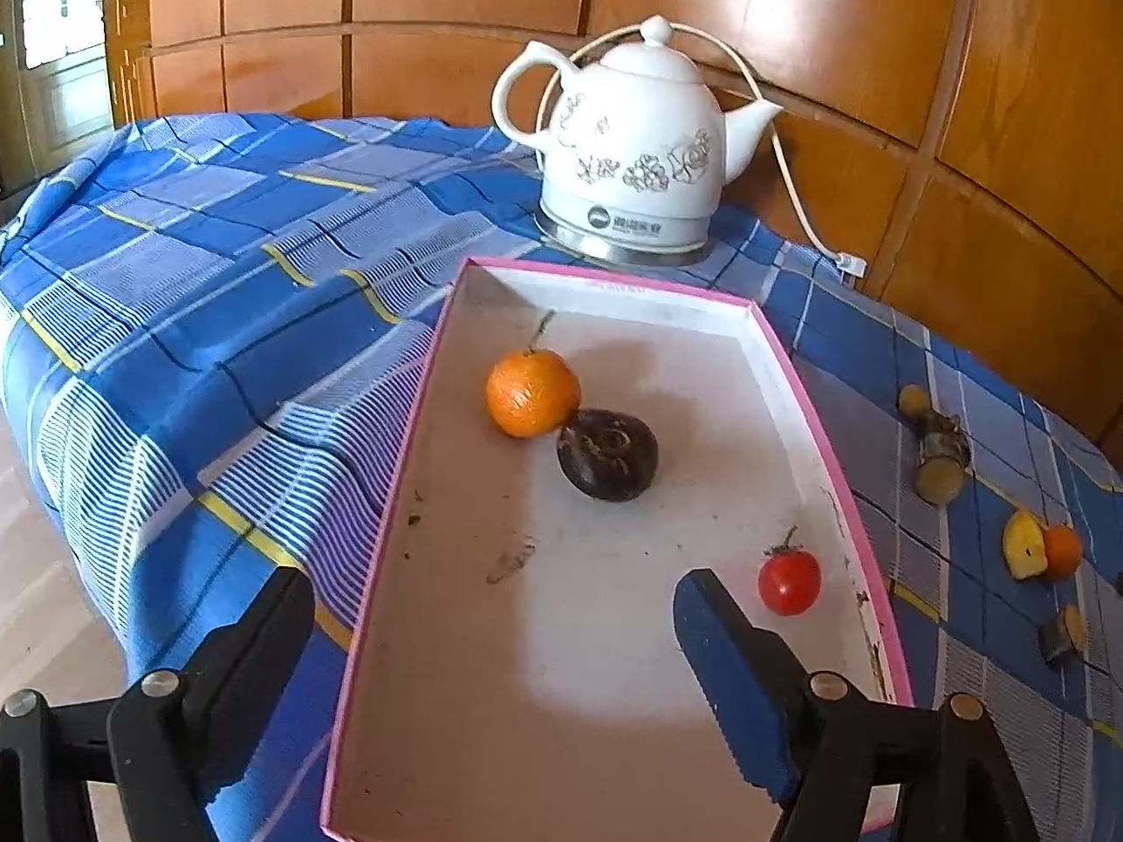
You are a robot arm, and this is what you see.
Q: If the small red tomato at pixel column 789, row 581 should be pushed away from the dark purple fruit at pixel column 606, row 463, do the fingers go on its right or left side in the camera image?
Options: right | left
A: left
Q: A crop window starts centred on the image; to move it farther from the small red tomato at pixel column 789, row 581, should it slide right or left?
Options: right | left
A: left
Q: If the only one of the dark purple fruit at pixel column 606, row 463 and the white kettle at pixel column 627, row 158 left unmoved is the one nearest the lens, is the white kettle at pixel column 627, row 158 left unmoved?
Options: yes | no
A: no
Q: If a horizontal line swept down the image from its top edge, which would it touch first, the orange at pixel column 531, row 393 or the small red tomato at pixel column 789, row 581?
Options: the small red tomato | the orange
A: the orange
